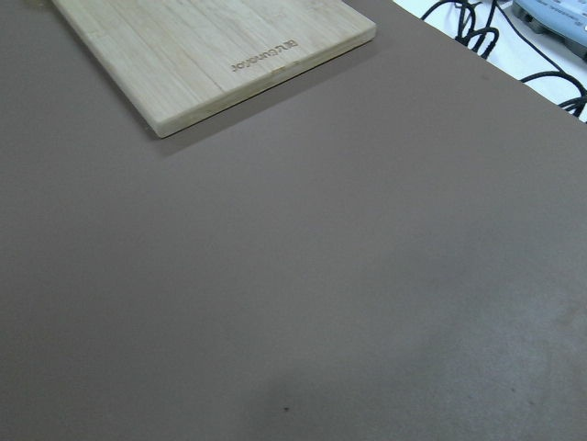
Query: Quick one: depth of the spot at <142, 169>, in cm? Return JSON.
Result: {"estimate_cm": 33.1}
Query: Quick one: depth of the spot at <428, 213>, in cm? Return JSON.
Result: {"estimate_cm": 31.2}
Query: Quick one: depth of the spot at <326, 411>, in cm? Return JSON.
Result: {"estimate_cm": 23.6}
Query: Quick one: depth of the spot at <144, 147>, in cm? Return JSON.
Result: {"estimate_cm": 34.3}
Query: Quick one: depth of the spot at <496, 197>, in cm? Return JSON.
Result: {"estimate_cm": 32.2}
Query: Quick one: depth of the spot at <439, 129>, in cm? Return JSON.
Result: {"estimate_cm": 36.2}
